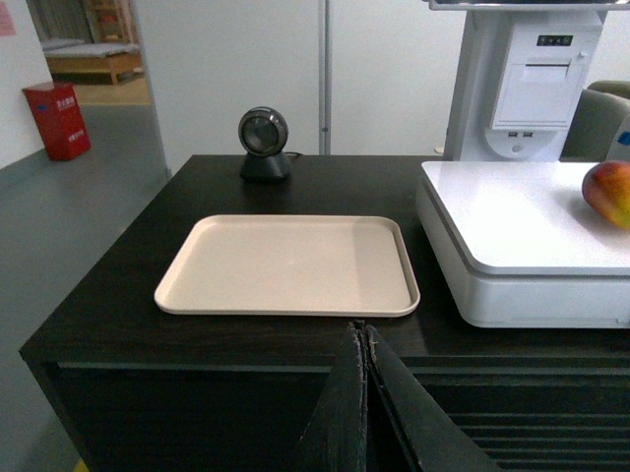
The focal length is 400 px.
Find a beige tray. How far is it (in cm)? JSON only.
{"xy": [239, 265], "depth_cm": 52.1}
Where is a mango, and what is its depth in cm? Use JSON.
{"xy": [606, 181], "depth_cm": 42.2}
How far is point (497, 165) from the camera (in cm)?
58.5
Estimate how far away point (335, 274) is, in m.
0.50
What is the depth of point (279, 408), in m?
0.42
